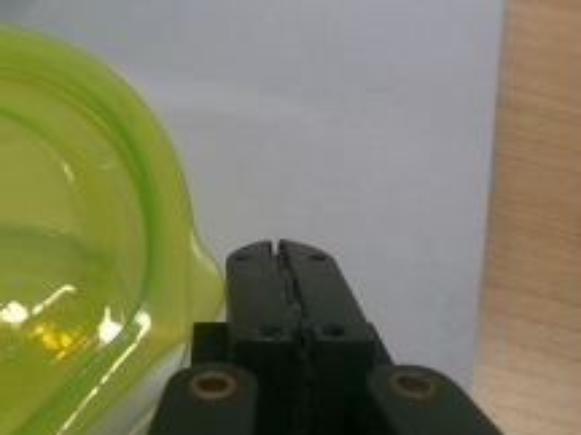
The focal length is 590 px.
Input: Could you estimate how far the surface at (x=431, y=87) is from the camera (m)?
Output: 0.206m
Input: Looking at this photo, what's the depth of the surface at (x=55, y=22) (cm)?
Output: 21.2cm
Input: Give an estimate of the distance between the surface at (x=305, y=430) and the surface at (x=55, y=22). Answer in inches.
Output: 7.5in
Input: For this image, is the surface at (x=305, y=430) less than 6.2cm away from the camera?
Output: no
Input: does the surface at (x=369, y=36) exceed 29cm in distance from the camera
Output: no
